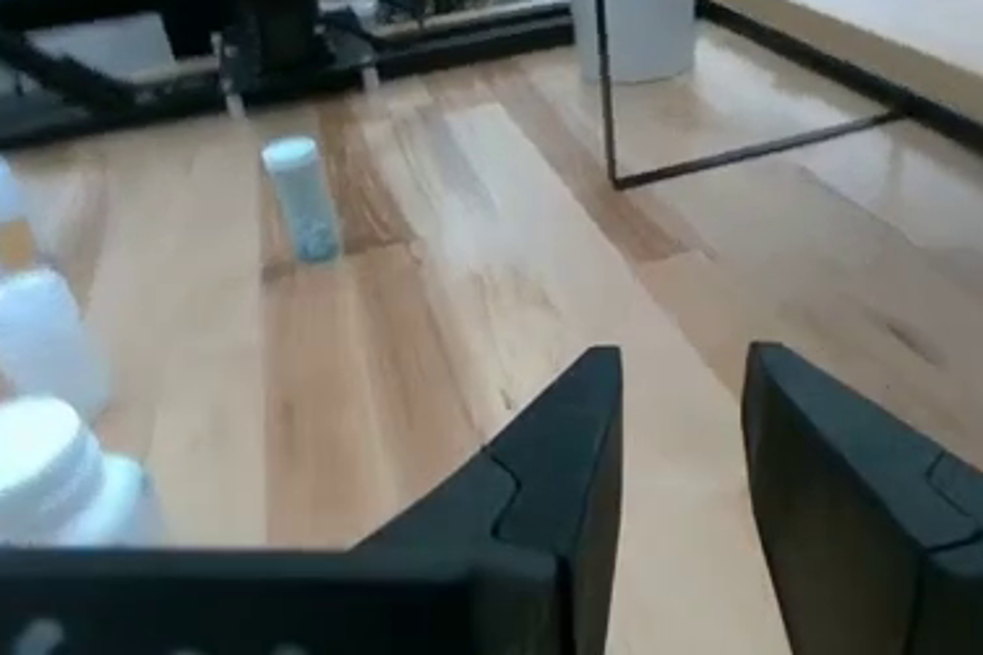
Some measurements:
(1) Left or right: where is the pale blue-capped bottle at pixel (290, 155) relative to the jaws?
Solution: left
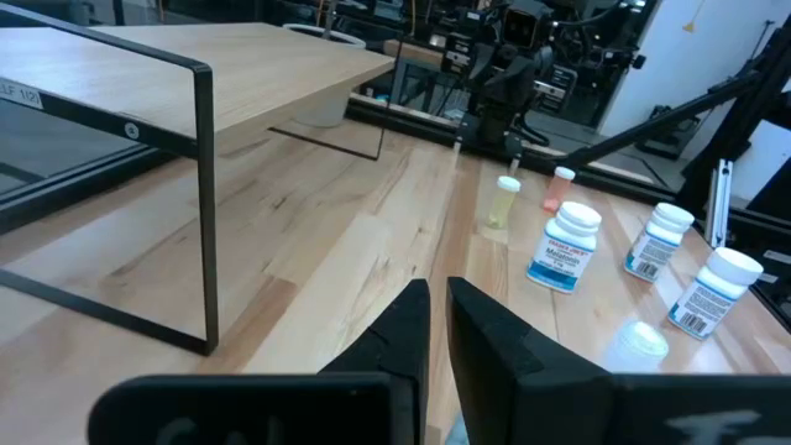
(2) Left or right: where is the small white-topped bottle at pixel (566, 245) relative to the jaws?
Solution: right
